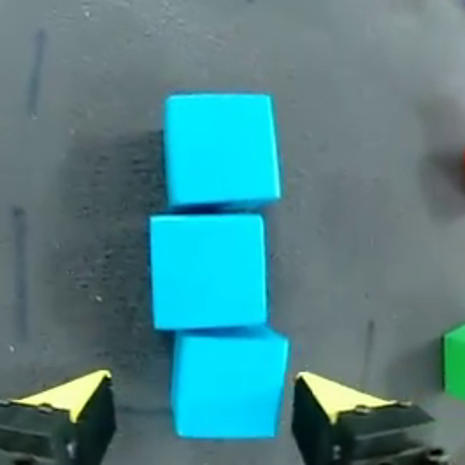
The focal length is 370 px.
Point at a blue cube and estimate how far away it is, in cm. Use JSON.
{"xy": [223, 153], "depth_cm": 9.6}
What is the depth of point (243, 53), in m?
0.128
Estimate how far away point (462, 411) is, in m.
0.138
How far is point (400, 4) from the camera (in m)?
0.140
